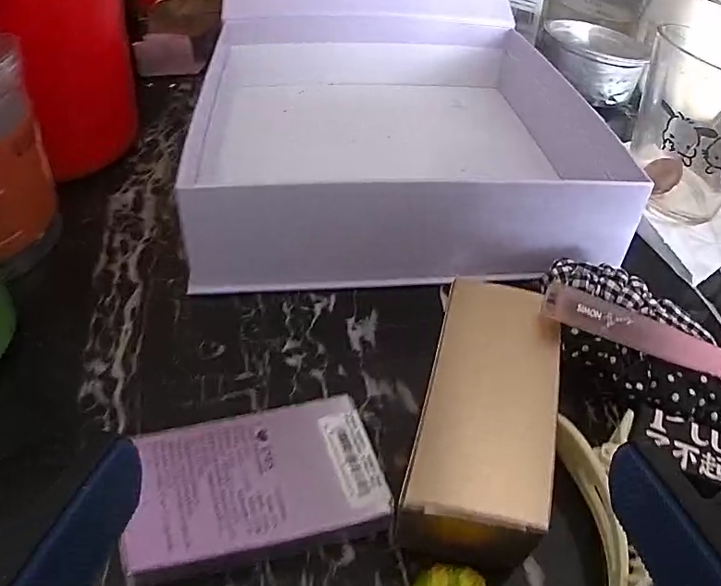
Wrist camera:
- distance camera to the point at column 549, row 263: 271mm
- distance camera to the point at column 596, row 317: 195mm
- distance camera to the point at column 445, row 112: 393mm
